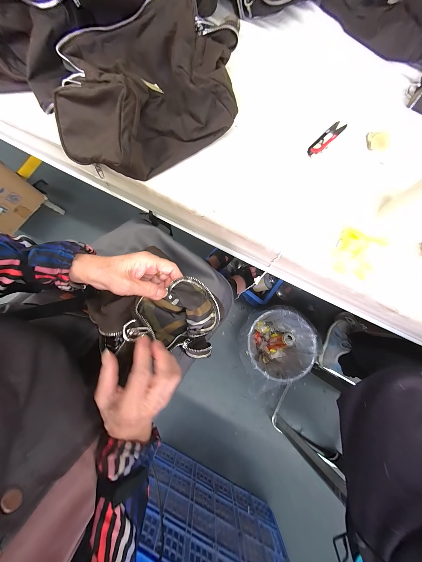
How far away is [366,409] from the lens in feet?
1.429

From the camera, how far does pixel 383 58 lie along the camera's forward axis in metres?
0.371

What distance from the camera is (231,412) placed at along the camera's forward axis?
2.710 ft

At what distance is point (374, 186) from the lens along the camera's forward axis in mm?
316

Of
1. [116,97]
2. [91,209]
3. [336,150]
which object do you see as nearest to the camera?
[116,97]

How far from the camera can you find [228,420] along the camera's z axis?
81.5 cm

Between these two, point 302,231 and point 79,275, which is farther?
point 302,231

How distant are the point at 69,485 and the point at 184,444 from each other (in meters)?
0.792

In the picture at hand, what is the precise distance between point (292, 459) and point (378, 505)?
507mm

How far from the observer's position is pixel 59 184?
1043 mm

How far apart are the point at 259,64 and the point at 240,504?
1268mm

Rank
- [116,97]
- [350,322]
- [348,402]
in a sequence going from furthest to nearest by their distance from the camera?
[350,322], [348,402], [116,97]

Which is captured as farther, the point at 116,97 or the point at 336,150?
the point at 336,150

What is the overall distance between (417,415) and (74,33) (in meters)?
0.882

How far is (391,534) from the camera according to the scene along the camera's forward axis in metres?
0.308

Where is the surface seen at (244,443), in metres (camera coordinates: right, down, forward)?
(0.140, 0.684, 0.769)

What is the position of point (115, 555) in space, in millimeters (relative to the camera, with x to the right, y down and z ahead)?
(-104, 299, 199)

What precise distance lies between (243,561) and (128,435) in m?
0.671

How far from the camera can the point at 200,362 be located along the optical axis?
91.1 cm

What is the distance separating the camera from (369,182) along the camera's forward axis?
1.039 feet

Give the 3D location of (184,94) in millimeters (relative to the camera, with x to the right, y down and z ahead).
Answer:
(-38, -268, 263)

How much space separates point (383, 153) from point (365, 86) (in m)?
0.152

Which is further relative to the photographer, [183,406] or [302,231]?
[183,406]
